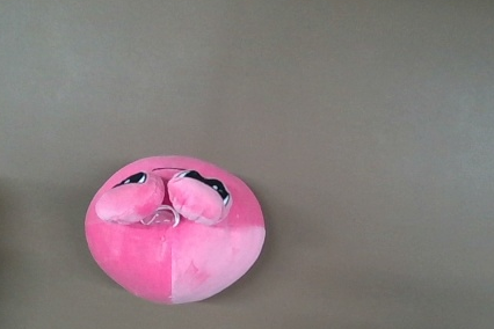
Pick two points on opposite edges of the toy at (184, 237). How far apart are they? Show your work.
True size ≈ 16.8 cm
Edges: (117, 170), (231, 284)
Size in pixels = √((231 - 117)² + (284 - 170)²) = 161 px
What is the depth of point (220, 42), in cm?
52.6
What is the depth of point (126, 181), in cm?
40.0
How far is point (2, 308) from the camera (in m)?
0.570
